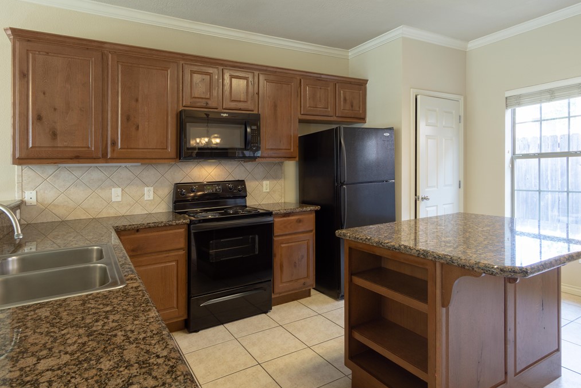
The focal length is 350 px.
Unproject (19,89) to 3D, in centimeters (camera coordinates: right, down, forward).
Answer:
(-184, -71, 230)

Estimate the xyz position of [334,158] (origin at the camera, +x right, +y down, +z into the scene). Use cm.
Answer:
(41, -34, 327)

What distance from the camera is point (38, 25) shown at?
105 inches

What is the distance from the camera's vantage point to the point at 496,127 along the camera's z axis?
3.82 meters

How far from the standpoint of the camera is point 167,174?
10.3 feet

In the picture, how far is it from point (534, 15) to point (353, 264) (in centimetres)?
319

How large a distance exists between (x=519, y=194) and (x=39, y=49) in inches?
178

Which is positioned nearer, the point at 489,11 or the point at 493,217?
the point at 493,217

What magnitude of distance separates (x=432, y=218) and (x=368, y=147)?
123cm

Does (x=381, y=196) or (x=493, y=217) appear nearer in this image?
(x=493, y=217)

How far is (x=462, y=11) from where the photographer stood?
3193 millimetres

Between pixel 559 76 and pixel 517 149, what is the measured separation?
2.54 ft

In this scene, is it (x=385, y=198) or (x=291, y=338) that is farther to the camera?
(x=385, y=198)

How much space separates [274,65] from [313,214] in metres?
1.69

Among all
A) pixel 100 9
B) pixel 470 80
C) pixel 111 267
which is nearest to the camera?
pixel 111 267

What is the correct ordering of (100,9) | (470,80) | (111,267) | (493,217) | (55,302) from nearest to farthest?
1. (55,302)
2. (111,267)
3. (493,217)
4. (100,9)
5. (470,80)

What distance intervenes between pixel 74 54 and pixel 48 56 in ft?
0.53

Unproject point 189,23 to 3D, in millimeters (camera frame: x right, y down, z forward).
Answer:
(-954, -1611, 3234)

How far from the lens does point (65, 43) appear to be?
2.42 meters

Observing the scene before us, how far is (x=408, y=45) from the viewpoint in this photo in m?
3.60

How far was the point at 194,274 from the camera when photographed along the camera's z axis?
2697mm

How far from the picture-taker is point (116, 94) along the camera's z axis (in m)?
2.61

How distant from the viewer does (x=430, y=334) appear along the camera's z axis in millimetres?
1515
